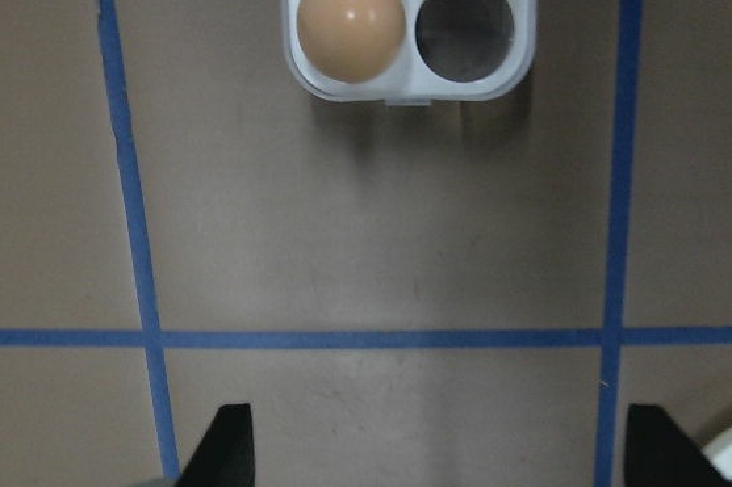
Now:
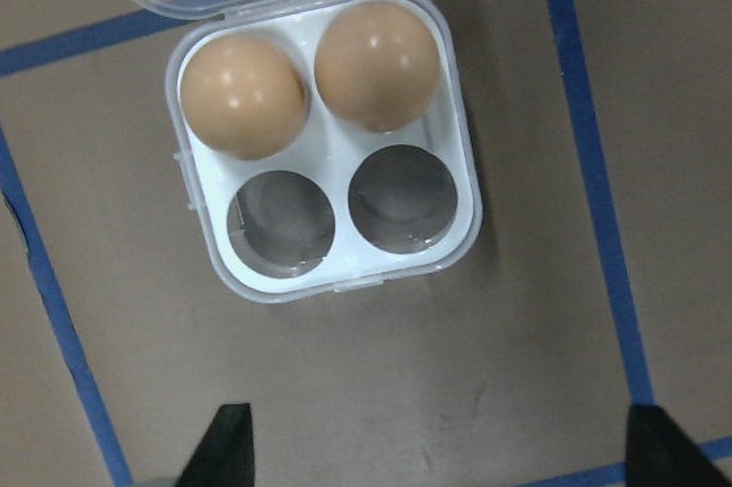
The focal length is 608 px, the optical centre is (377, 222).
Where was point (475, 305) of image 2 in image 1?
[493, 157]
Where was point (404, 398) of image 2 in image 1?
[409, 228]
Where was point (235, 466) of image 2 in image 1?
on the gripper
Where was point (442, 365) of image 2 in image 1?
[450, 206]
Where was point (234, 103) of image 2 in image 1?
out of view
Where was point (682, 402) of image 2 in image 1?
[649, 286]
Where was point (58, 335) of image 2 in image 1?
[111, 99]
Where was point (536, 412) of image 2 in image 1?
[521, 267]
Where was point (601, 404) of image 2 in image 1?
[579, 272]
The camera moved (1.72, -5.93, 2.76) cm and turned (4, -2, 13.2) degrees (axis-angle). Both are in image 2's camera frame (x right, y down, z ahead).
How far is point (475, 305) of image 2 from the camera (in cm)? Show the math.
In image 1: (493, 157)
Lens distortion: small
Corrected for the turn = (493, 157) rotated by (-4, 2, -13.2) degrees = (501, 172)
Disparity in y = 172 - 305 = -133 px
Pixels from centre = 172 - 222 = -50 px
Depth = (focal length * move down - pixels from centre * move ahead) / disparity = (608 * (-5.93) - (-50) * 2.76) / (-133) = (-3605.44 - (-138)) / (-133) = -3467.44 / (-133) = 26.1 cm
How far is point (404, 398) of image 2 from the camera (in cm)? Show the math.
In image 1: (409, 228)
Lens distortion: small
Corrected for the turn = (409, 228) rotated by (-4, 2, -13.2) degrees = (436, 260)
Disparity in y = 260 - 398 = -138 px
Pixels from centre = 260 - 222 = 38 px
Depth = (focal length * move down - pixels from centre * move ahead) / disparity = (608 * (-5.93) - 38 * 2.76) / (-138) = (-3605.44 - 104.88) / (-138) = -3710.32 / (-138) = 26.9 cm
